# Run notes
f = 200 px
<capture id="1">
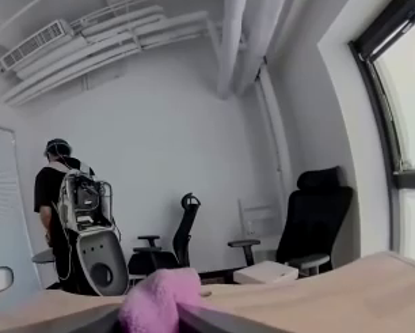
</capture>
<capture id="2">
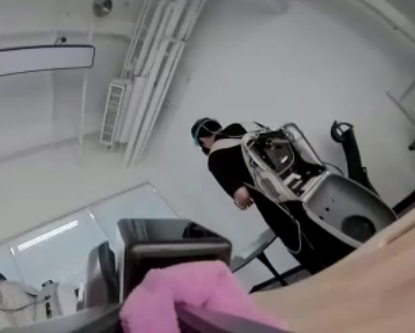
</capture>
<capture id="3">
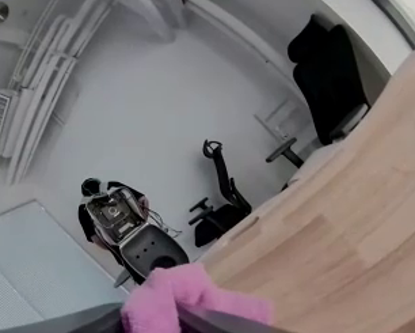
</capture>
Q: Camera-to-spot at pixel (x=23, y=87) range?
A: 1.70 m
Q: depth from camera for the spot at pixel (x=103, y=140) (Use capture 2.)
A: 2.59 m
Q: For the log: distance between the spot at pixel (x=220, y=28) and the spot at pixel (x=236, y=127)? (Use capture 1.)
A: 1.06 m
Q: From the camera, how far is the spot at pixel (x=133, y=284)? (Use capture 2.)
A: 0.10 m
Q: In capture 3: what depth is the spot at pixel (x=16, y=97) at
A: 1.63 m
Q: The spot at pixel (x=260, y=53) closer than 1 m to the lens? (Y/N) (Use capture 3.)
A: N
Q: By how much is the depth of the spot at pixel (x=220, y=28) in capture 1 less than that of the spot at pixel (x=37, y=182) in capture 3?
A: 0.38 m
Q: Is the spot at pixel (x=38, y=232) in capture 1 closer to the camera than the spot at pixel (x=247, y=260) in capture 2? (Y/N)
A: N
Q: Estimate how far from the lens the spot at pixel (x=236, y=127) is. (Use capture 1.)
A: 2.30 m
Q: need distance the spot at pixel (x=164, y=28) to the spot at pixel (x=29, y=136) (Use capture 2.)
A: 2.16 m
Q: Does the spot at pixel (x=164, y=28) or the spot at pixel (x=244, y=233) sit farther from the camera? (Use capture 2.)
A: the spot at pixel (x=244, y=233)
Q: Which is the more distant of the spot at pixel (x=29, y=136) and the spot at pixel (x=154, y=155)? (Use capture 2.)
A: the spot at pixel (x=154, y=155)
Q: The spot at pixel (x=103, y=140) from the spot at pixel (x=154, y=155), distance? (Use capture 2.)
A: 0.96 m
